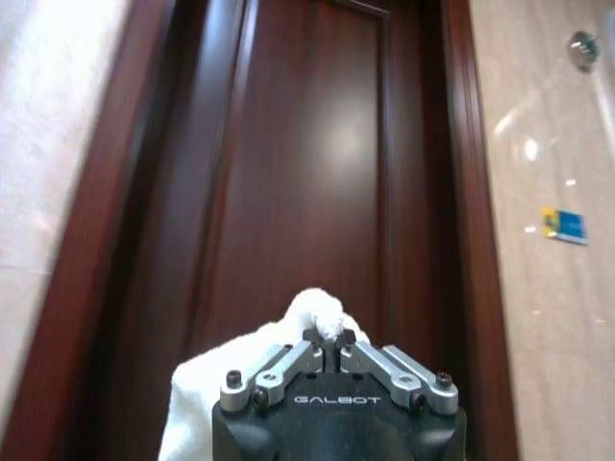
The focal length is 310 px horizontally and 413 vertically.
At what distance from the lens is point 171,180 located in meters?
0.669

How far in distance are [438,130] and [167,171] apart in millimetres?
650

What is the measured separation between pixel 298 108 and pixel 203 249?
34.8cm

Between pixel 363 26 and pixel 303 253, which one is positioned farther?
pixel 363 26

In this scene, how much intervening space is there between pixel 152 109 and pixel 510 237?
78.9 cm

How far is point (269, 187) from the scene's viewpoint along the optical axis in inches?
27.91

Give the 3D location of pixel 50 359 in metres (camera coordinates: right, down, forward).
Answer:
(-0.260, 0.094, 0.308)

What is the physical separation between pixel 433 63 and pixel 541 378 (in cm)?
61.7

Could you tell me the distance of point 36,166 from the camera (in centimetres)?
51.9

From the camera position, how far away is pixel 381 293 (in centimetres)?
68.8

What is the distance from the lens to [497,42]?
865mm

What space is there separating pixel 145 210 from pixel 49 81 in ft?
1.034

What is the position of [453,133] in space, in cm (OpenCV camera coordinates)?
(33.8, -18.1, 74.7)

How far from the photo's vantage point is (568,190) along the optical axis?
77.2 centimetres

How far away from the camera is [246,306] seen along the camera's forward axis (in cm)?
62.8

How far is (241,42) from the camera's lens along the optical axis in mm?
794

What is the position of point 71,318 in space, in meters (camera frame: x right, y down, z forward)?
(-0.257, 0.068, 0.330)

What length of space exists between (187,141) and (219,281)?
25.5 centimetres

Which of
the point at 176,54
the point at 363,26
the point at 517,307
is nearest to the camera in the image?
the point at 517,307

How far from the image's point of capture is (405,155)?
0.786m

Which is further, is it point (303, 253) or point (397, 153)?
point (397, 153)

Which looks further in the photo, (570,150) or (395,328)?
(570,150)

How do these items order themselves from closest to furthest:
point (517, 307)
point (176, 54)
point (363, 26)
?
point (517, 307)
point (176, 54)
point (363, 26)
